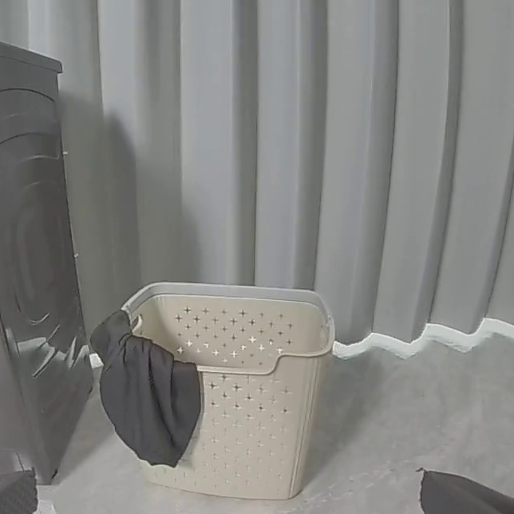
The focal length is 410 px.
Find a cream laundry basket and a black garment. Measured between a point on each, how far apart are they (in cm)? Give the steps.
Cream laundry basket: at (252, 391), depth ≈ 66.6 cm
Black garment: at (149, 397), depth ≈ 63.8 cm
Offset in the image plane ≈ 16.6 cm
Depth offset = 66.6 − 63.8 = 2.8 cm
Distance = √(offset in the image plane² + depth offset²) = √(16.6² + 2.8²) = 16.8 cm
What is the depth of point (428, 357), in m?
1.207
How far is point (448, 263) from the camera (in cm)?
121.6
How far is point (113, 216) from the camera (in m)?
1.152
